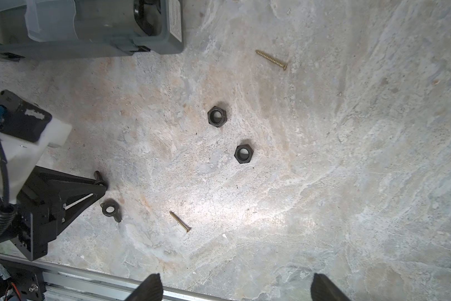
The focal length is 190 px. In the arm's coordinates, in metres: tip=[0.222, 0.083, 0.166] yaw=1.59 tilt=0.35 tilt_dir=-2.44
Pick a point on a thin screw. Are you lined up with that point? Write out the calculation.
Thin screw: at (171, 212)
Going straight down, the gripper lands at: (261, 194)
Offset right in the picture ~ -0.131 m
Offset up in the picture ~ -0.032 m
Picture right, in the arm's axes = (cos(yaw), sin(yaw)) = (cos(1.59), sin(1.59)) = (-0.019, 1.000)
Picture up, in the arm's axes = (-sin(yaw), cos(yaw)) = (-1.000, -0.019)
Move = offset right * picture right + offset up * picture up = -0.131 * (-0.019, 1.000) + (-0.032) * (-1.000, -0.019) = (0.034, -0.130) m
New position = tip + move = (0.222, 0.083) + (0.034, -0.130) = (0.256, -0.047) m
Length of the move = sqrt(0.034**2 + (-0.130)**2) = 0.134 m
Lined up (within 0.02 m)? 0.134 >= 0.02, so no
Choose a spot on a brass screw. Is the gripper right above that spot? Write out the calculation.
Brass screw: at (262, 53)
Going straight down, the gripper lands at: (261, 194)
Offset right in the picture ~ -0.001 m
Offset up in the picture ~ 0.153 m
Picture right, in the arm's axes = (cos(yaw), sin(yaw)) = (cos(1.59), sin(1.59)) = (-0.019, 1.000)
Picture up, in the arm's axes = (-sin(yaw), cos(yaw)) = (-1.000, -0.019)
Move = offset right * picture right + offset up * picture up = -0.001 * (-0.019, 1.000) + 0.153 * (-1.000, -0.019) = (-0.153, -0.004) m
New position = tip + move = (0.222, 0.083) + (-0.153, -0.004) = (0.069, 0.079) m
Length of the move = sqrt((-0.153)**2 + (-0.004)**2) = 0.153 m
Lined up (within 0.02 m)? 0.153 >= 0.02, so no
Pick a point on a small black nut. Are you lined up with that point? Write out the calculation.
Small black nut: at (216, 114)
Going straight down, the gripper lands at: (261, 194)
Offset right in the picture ~ -0.056 m
Offset up in the picture ~ 0.095 m
Picture right, in the arm's axes = (cos(yaw), sin(yaw)) = (cos(1.59), sin(1.59)) = (-0.019, 1.000)
Picture up, in the arm's axes = (-sin(yaw), cos(yaw)) = (-1.000, -0.019)
Move = offset right * picture right + offset up * picture up = -0.056 * (-0.019, 1.000) + 0.095 * (-1.000, -0.019) = (-0.094, -0.058) m
New position = tip + move = (0.222, 0.083) + (-0.094, -0.058) = (0.128, 0.025) m
Length of the move = sqrt((-0.094)**2 + (-0.058)**2) = 0.110 m
Lined up (within 0.02 m)? 0.110 >= 0.02, so no
